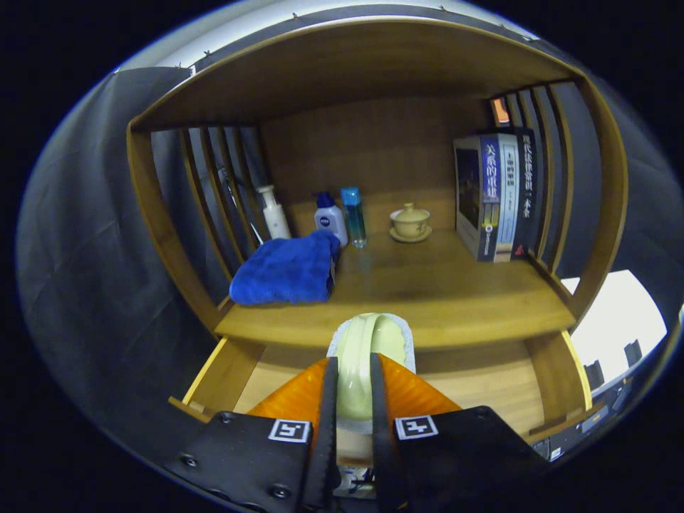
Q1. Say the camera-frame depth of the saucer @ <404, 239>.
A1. About 47.9 cm.

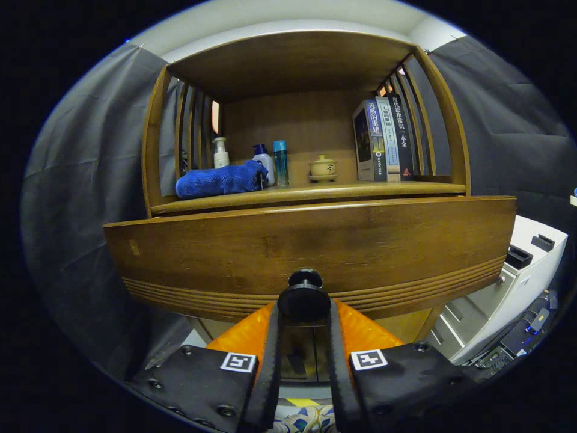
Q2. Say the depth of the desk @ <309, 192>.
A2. About 26.4 cm.

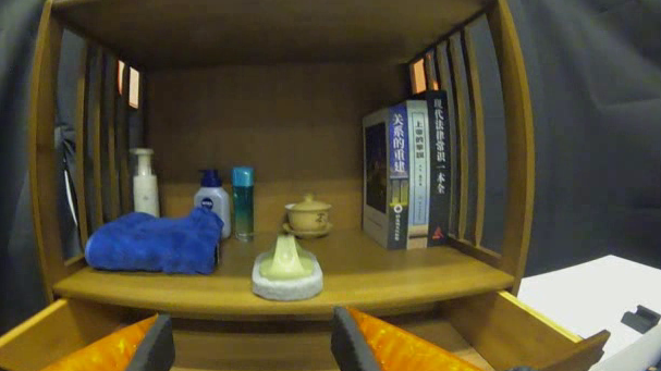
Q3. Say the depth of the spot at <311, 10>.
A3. About 41.1 cm.

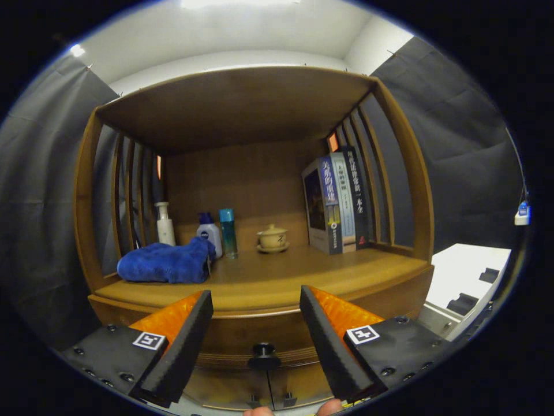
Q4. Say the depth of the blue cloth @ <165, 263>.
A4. About 25.5 cm.

